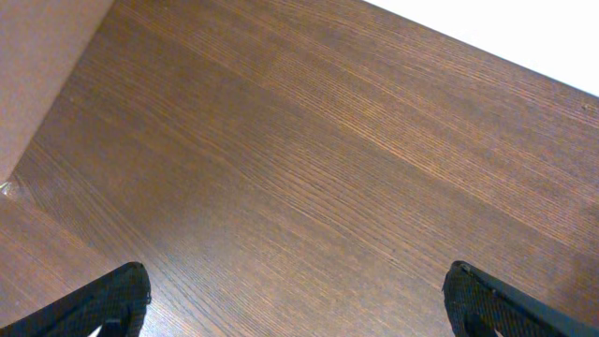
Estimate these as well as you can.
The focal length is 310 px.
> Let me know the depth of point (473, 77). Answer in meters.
0.330 m
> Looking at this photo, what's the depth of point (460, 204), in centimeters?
31.6 cm
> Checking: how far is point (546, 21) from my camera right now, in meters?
0.305 m
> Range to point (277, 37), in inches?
14.8 in
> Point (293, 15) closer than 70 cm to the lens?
Yep
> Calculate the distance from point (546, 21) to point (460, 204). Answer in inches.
8.1 in
